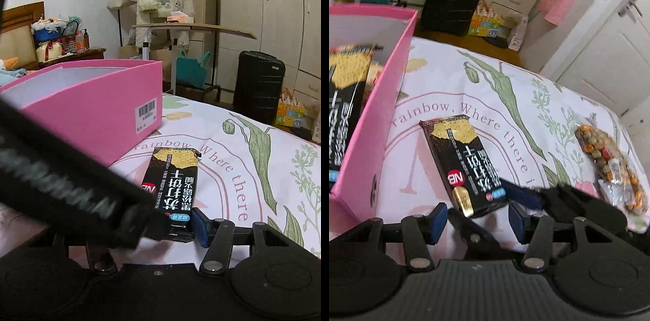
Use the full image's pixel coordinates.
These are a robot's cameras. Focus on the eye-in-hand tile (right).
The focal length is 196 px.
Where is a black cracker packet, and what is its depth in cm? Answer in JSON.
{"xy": [459, 163], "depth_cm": 18.9}
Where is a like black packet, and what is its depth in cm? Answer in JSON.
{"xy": [331, 117], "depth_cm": 10.1}
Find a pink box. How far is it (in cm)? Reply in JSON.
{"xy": [369, 146], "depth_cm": 9.3}
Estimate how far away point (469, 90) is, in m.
0.268
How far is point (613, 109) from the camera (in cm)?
133.3
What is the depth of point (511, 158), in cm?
23.0
